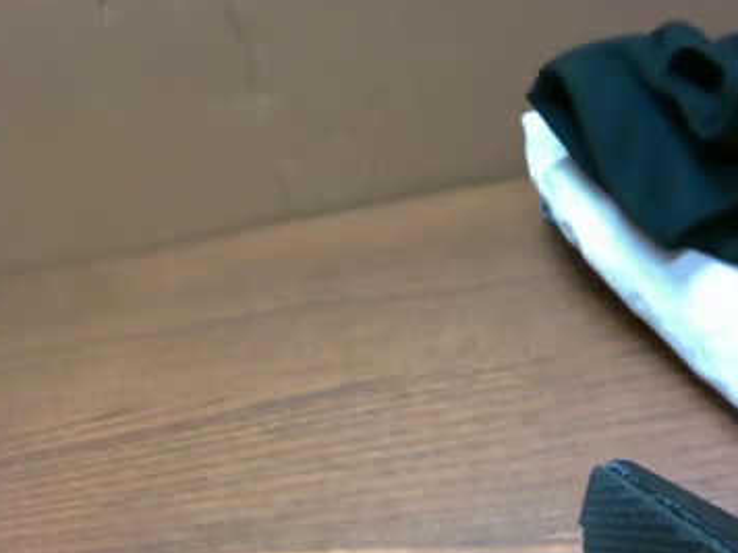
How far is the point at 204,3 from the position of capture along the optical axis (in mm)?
530

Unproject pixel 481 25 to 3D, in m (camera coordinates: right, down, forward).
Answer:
(0.089, -0.203, 0.552)

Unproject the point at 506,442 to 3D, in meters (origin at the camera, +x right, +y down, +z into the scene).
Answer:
(0.067, 0.082, 0.353)

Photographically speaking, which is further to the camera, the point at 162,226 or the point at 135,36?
the point at 162,226

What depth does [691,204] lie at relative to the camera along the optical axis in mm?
334

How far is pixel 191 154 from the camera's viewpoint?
605 millimetres

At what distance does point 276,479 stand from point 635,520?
29.0 centimetres

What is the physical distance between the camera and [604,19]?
21.80 inches

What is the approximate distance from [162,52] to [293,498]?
1.289 feet

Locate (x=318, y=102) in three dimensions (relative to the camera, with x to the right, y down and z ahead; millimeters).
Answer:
(-45, -152, 582)

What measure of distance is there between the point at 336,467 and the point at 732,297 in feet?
0.667

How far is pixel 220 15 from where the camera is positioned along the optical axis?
53.6cm

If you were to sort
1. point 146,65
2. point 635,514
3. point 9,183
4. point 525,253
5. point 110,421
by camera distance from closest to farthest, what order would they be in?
point 635,514, point 110,421, point 525,253, point 146,65, point 9,183

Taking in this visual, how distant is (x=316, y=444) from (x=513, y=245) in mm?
230

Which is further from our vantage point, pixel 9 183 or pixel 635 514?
pixel 9 183

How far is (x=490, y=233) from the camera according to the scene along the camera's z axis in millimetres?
544

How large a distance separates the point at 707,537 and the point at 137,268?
1.990 feet

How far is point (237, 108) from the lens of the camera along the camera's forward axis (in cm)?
58.2

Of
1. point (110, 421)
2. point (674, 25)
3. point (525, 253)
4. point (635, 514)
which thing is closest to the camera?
point (635, 514)

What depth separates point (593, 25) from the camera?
55.6 cm

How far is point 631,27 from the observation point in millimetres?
558

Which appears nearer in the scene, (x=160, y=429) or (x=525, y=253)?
(x=160, y=429)

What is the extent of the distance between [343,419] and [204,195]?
32.2 centimetres
